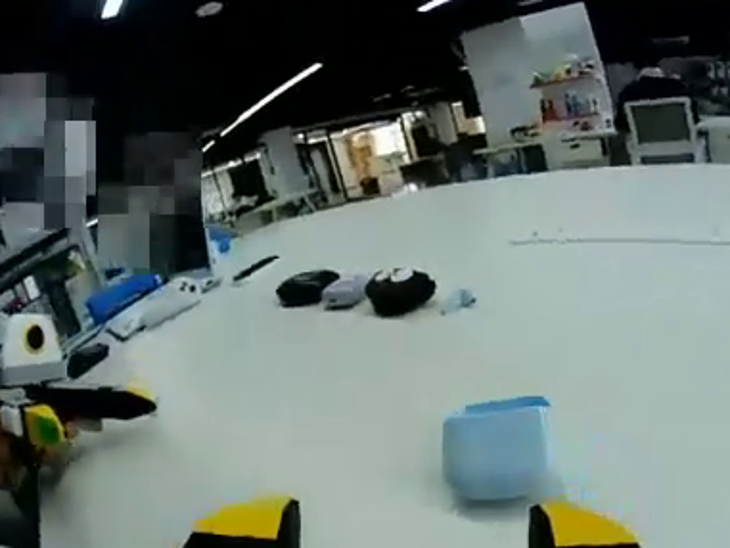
Prompt: The light blue earbud case near (497, 449) from the spot at (186, 409), distance (mm)? Roughly is fine. Digits only.
Response: 282

Prompt: Tell me the distance between the camera and the light blue earbud case near (497, 449). Measure in mm. Roughly is fine. Digits only.
Response: 139

Prompt: How much farther from the camera is the spot at (502, 219) than the spot at (186, 409) (mm)? Roughly is fine. Digits only.
Response: 270

Prompt: Can you see whether the spot at (382, 186) or the spot at (320, 466) is farther from the camera?
Response: spot at (382, 186)

